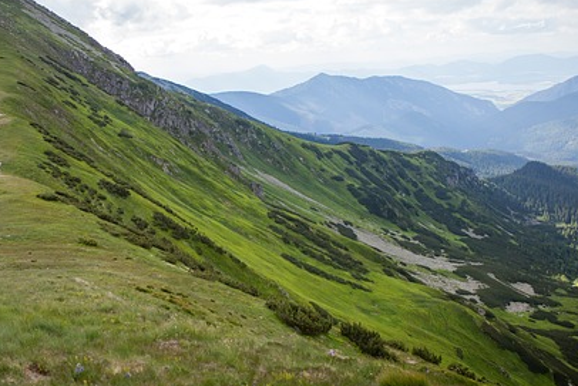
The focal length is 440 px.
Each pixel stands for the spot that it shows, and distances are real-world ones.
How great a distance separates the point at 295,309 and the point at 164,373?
19852mm

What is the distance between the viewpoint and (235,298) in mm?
32448

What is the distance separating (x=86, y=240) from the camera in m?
34.6

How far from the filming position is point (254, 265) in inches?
2640

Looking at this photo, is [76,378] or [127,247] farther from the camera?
[127,247]

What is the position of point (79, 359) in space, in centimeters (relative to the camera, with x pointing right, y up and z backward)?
(-667, -526, -1365)

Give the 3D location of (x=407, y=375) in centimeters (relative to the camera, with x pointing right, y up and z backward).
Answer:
(391, -612, -1586)

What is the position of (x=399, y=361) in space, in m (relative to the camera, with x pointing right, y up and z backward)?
(6.09, -9.47, -26.50)

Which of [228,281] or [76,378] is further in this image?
[228,281]

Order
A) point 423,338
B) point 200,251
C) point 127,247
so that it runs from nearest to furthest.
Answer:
1. point 127,247
2. point 200,251
3. point 423,338

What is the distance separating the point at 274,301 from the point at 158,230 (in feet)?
87.3

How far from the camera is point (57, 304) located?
1886cm

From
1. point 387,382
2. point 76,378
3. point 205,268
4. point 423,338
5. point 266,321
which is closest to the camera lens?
point 76,378

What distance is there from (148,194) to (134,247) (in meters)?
38.8

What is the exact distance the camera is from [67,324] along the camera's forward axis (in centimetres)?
1659

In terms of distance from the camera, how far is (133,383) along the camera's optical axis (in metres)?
12.7

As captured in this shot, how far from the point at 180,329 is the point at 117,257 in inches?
657

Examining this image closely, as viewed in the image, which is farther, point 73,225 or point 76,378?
point 73,225

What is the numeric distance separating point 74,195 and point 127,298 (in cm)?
3179

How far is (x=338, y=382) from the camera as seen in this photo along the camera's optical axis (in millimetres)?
15817

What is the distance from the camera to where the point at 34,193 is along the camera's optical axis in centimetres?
4324

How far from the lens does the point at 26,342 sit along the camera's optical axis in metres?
14.0

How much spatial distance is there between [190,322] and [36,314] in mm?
6621
